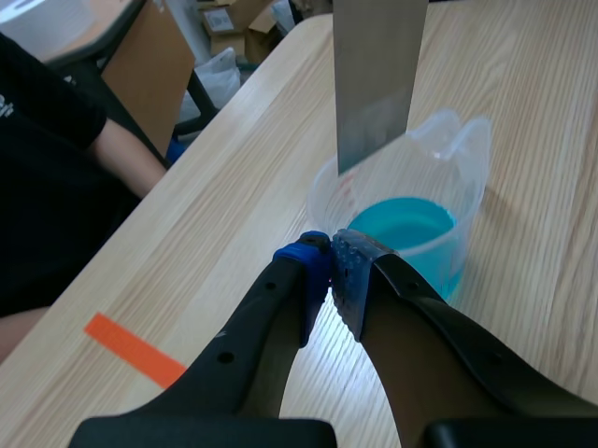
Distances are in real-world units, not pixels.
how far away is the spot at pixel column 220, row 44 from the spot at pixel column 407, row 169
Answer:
210.6 cm
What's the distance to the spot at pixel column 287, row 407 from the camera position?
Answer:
23.2 cm
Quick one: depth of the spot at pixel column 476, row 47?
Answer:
39.8 cm
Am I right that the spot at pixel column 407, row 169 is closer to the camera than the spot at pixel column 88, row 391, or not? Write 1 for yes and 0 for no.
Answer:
1
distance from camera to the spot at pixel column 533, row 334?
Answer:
21.3 cm
